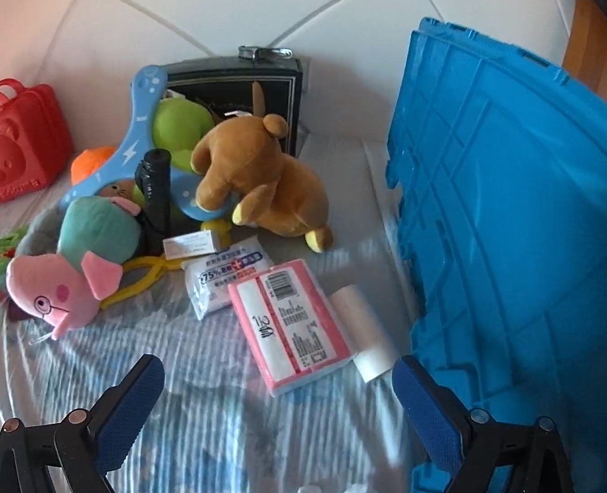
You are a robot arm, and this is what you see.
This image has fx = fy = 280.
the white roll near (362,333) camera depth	25cm
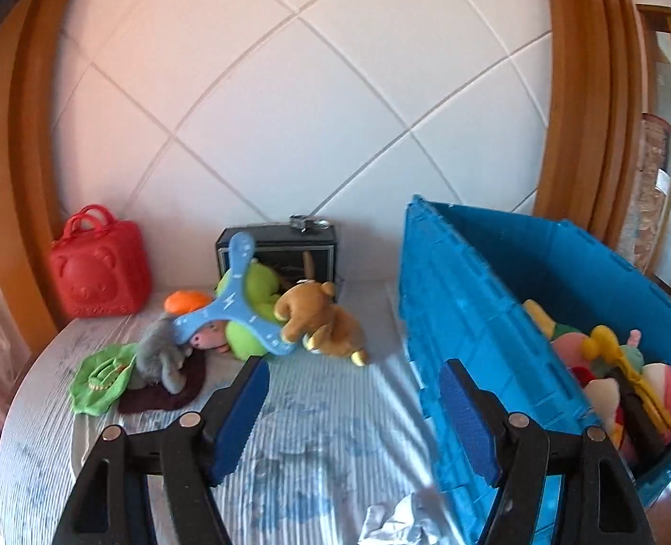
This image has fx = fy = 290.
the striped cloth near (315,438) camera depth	40cm
